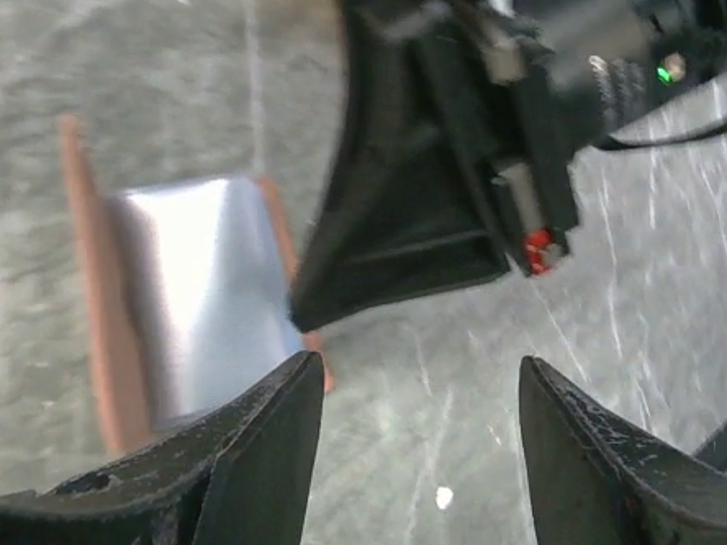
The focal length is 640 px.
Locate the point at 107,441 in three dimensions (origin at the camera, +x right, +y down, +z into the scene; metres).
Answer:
(-0.099, 0.065, 0.256)

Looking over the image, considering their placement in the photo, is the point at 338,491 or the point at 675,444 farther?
the point at 675,444

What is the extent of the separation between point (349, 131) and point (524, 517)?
0.23 m

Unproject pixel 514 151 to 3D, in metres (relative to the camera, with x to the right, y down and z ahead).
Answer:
(0.044, -0.035, 0.182)

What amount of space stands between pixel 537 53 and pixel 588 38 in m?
0.03

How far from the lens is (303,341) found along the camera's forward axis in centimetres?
29.3

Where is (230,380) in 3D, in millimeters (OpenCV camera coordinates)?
(-55, 45, 274)

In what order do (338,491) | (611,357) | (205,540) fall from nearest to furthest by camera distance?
(205,540) < (338,491) < (611,357)

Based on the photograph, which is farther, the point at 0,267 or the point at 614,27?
the point at 0,267

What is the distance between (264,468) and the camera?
0.342 feet

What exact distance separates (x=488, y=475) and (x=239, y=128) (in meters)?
0.21

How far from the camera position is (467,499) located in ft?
1.02

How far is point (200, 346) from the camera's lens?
0.894ft

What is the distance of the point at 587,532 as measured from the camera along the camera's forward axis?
0.09 metres

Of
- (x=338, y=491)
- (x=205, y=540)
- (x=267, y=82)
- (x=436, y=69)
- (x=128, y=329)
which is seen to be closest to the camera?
(x=205, y=540)

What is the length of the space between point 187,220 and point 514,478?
0.675 feet

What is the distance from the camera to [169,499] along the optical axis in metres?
0.07

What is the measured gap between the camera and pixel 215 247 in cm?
28.3

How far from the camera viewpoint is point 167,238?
0.28 metres

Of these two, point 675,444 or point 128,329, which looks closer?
point 128,329

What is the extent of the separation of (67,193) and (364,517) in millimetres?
188

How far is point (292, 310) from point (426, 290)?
0.159 feet

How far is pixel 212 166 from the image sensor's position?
0.31 metres
